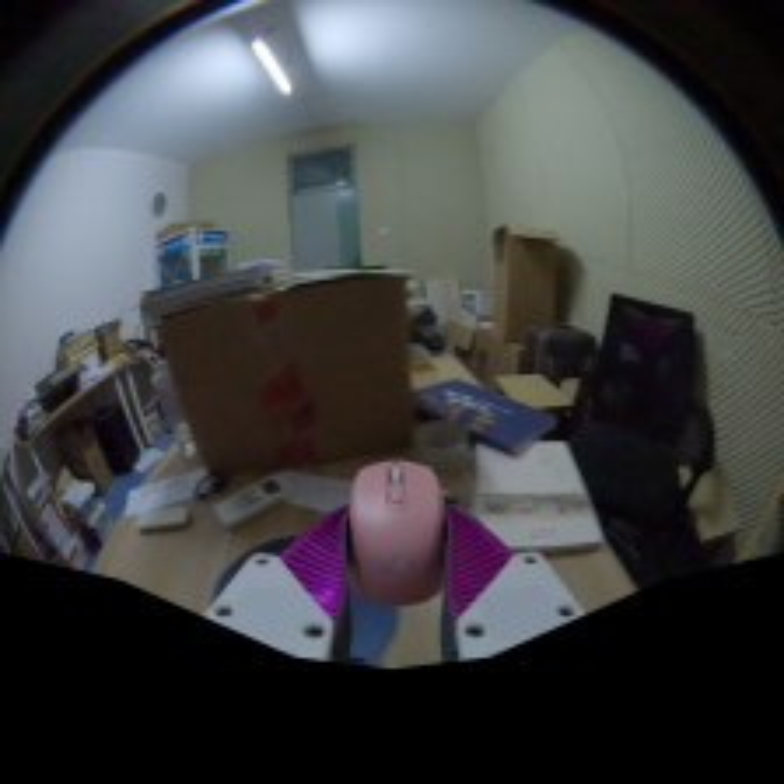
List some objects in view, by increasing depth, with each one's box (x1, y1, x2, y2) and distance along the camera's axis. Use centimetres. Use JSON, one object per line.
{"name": "small white plastic device", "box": [136, 508, 189, 532], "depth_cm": 38.0}
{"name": "white remote control", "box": [214, 476, 290, 528], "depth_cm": 43.7}
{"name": "white paper sheet", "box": [126, 469, 206, 514], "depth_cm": 45.0}
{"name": "large cardboard box", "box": [161, 273, 413, 476], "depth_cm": 46.5}
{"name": "white paper sheet", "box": [280, 472, 354, 511], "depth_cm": 46.8}
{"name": "dark blue book", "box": [413, 382, 556, 455], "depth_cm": 56.0}
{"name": "large cardboard box", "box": [494, 228, 560, 343], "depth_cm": 176.2}
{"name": "white box", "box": [462, 287, 494, 315], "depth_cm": 310.4}

